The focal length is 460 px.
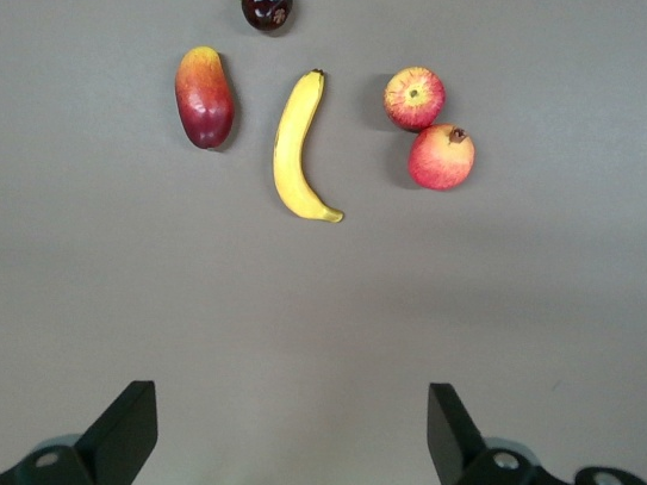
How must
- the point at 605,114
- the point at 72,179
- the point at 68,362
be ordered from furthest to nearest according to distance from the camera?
the point at 68,362, the point at 72,179, the point at 605,114

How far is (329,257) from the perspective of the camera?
63.1 centimetres

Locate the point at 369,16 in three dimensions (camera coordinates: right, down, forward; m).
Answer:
(0.058, -0.282, 0.567)

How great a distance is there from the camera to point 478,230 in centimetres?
61.5

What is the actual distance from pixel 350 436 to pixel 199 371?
241 millimetres

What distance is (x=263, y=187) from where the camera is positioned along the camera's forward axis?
61.6cm

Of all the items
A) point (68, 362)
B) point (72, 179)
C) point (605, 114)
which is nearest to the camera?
point (605, 114)

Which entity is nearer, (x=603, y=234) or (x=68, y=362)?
(x=603, y=234)

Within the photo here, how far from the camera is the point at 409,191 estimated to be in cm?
60.8

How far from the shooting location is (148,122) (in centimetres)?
60.5

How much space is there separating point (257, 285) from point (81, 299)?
0.257m

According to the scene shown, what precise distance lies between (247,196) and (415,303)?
0.891 feet

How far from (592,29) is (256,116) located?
16.98 inches

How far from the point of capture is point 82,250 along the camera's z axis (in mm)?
644

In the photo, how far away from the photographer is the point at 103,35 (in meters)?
0.584

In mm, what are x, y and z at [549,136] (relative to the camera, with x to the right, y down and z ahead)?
(290, -136, 587)

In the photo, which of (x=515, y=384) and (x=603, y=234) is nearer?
(x=603, y=234)

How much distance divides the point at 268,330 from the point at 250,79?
1.121ft

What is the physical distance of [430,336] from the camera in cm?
64.6

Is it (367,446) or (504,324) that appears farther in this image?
(367,446)

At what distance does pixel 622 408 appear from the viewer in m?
0.653

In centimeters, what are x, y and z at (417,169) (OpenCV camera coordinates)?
(11.2, -8.7, 54.8)

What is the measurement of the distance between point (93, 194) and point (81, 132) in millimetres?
84
